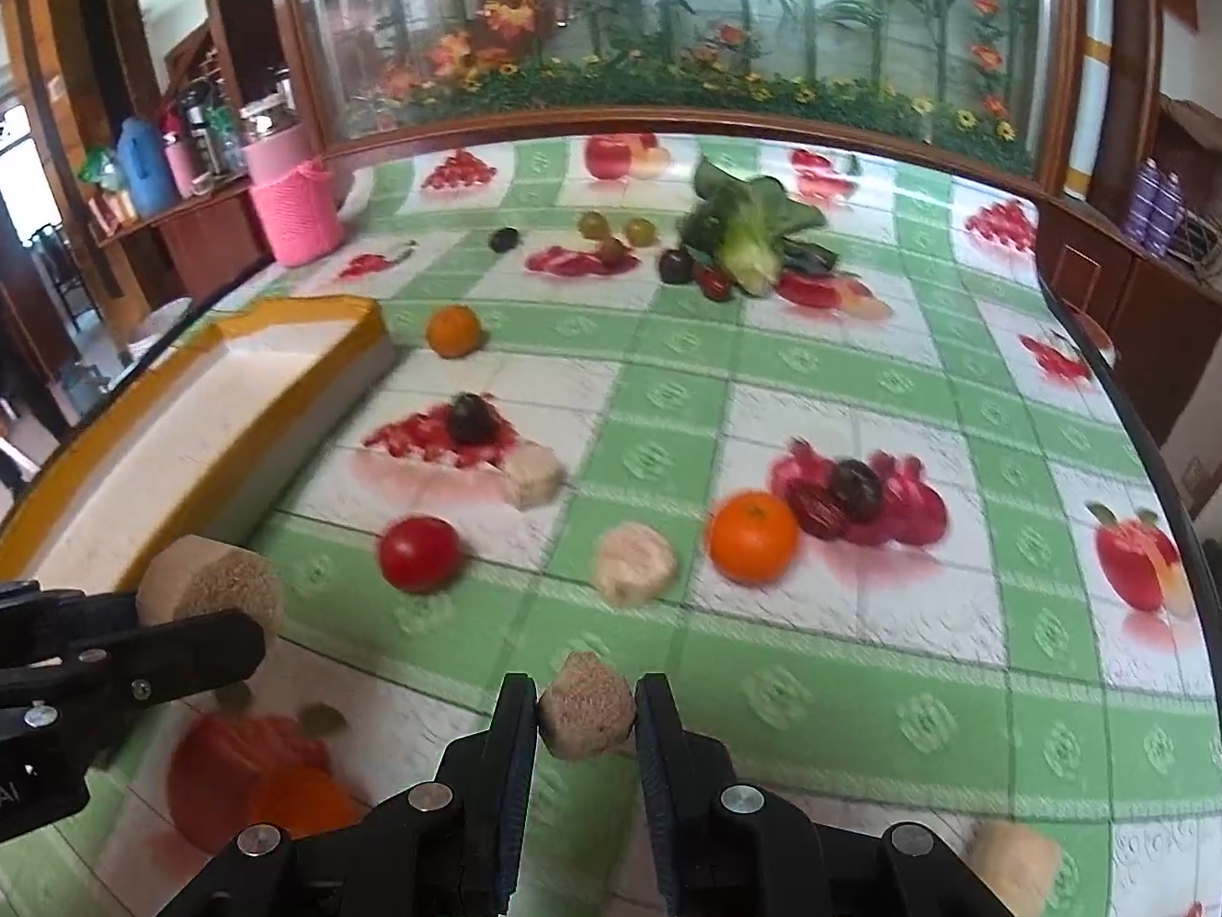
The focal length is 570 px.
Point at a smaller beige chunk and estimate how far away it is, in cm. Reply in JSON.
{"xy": [588, 713], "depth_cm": 11.4}
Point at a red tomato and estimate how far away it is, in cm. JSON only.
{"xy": [420, 554], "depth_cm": 20.2}
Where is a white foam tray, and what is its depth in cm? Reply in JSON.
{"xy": [216, 418], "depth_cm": 31.5}
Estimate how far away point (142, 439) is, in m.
0.315
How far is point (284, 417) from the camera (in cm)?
24.4
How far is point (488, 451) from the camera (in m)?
0.265
